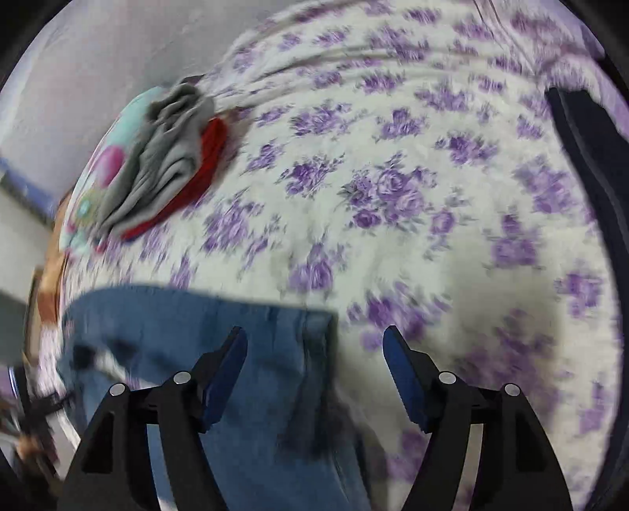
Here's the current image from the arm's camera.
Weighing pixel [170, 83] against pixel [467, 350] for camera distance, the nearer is pixel [467, 350].
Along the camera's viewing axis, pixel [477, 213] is 15.9 cm out.
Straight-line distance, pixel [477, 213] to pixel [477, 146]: 8.2 cm.
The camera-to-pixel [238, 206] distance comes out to 25.0 cm.
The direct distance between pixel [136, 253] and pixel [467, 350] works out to 44.4 cm.
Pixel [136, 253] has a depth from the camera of 31.6 cm.
